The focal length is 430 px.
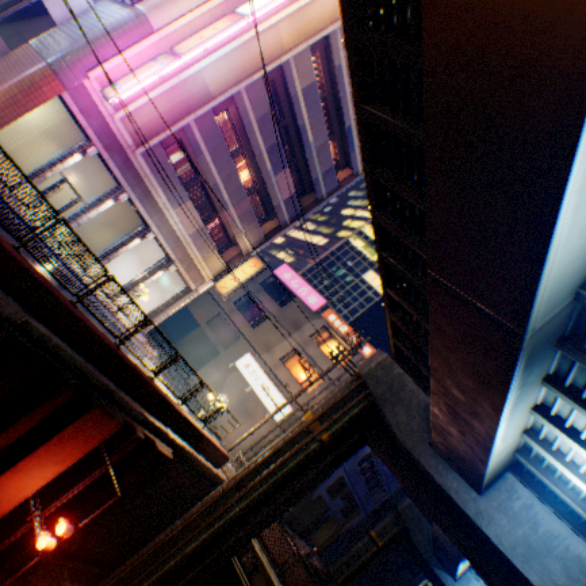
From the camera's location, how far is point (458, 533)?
1706 centimetres

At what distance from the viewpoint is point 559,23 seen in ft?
13.9

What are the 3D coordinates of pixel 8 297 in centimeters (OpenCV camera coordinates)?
(-663, 10, 934)

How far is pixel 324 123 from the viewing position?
2562 cm

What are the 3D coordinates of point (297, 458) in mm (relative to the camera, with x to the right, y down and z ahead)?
(2, 6801, 18832)

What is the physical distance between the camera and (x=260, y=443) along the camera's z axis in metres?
31.4

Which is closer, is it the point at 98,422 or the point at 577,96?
the point at 577,96

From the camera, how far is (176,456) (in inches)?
681

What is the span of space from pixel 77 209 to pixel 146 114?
1140 cm

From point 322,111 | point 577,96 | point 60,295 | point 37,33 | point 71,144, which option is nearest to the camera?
point 577,96

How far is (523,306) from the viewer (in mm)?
7554

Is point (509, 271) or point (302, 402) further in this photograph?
point (302, 402)

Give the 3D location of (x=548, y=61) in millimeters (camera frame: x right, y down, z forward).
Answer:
(2535, -2347, 4543)

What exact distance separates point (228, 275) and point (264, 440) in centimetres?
1234

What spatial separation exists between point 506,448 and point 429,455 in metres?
3.68

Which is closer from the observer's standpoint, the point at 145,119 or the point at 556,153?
the point at 556,153

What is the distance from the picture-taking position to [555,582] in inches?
579

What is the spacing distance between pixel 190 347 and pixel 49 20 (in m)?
30.2

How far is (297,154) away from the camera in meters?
27.6

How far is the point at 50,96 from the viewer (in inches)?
634

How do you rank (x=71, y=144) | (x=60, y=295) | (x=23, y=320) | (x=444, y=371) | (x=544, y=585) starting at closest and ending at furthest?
(x=23, y=320)
(x=60, y=295)
(x=444, y=371)
(x=544, y=585)
(x=71, y=144)

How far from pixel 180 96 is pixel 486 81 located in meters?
17.6

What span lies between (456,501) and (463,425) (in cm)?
449
